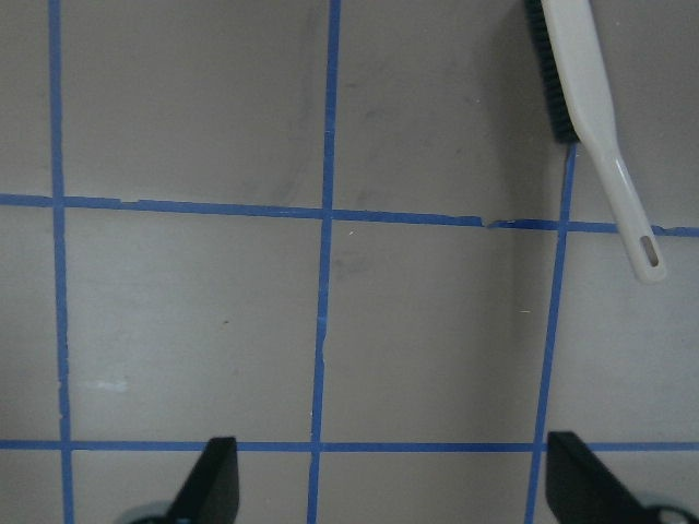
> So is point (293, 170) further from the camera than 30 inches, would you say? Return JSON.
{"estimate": false}
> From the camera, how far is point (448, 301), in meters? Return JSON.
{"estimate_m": 0.510}
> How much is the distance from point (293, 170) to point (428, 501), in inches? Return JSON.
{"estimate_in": 14.8}
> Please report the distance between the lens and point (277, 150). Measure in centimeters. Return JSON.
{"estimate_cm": 47.0}
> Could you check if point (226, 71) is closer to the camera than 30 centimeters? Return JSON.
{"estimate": false}
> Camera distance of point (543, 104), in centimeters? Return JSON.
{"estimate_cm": 48.8}
